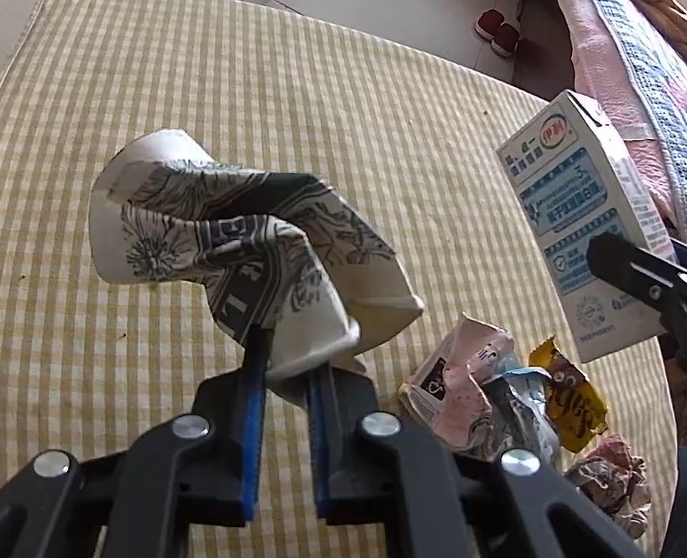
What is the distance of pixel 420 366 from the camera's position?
0.241 m

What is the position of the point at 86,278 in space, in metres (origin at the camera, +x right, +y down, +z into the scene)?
(-0.120, 0.002, 0.190)

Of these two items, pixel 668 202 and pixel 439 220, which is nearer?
pixel 439 220

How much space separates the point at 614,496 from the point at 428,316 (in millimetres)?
159

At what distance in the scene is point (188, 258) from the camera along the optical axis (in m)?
0.100

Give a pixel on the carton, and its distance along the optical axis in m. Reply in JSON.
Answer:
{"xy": [582, 219], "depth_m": 0.177}

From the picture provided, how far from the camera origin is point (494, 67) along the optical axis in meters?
1.341

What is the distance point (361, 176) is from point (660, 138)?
47.2 cm

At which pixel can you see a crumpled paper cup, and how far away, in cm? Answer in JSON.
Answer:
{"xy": [246, 248], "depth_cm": 10.2}

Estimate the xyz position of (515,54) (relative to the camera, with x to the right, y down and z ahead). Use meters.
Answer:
(0.635, -0.769, 1.391)

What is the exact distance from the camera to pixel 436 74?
36.8 cm

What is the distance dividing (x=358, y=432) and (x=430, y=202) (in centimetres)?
23.9

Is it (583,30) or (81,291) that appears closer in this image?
(81,291)

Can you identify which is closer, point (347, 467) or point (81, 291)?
point (347, 467)

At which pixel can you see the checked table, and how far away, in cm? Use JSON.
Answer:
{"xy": [51, 174], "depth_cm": 20.0}

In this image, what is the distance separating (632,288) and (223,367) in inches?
7.03

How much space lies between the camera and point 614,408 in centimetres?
29.5

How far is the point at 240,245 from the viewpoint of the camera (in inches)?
3.99

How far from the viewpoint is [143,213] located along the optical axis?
0.320 ft

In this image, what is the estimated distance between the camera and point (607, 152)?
0.163 m
